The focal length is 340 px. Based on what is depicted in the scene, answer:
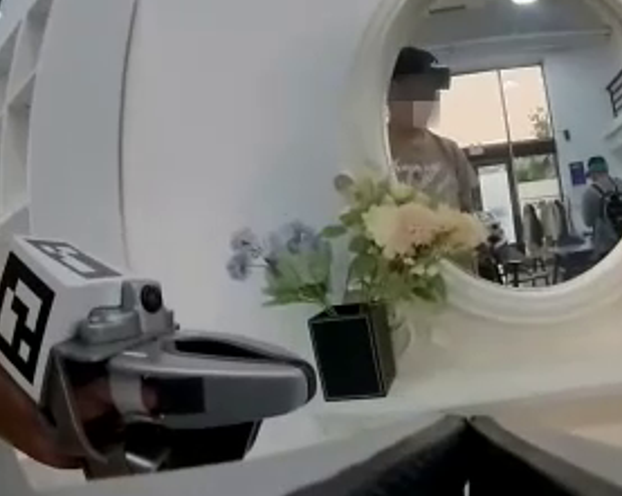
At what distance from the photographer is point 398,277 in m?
0.434

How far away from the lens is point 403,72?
54.3cm

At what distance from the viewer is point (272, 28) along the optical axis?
68.6 centimetres

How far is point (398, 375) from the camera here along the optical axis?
0.499m

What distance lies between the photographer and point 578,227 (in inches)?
17.30

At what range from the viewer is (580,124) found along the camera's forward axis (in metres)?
0.433

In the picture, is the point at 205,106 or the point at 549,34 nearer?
the point at 549,34

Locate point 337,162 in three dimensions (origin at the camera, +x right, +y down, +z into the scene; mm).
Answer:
(42, -149, 604)

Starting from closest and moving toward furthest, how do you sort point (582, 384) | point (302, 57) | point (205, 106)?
point (582, 384)
point (302, 57)
point (205, 106)

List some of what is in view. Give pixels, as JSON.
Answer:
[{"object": "oval mirror", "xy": [524, 138]}]

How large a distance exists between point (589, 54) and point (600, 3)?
0.095 m

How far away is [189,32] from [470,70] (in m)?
0.702

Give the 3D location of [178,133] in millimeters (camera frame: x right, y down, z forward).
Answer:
(-323, -260, 839)

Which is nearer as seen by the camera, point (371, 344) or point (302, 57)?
point (371, 344)

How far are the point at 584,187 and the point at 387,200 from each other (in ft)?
1.145

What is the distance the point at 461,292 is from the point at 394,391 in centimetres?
17.5

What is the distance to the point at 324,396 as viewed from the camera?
471mm

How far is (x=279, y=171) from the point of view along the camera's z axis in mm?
677
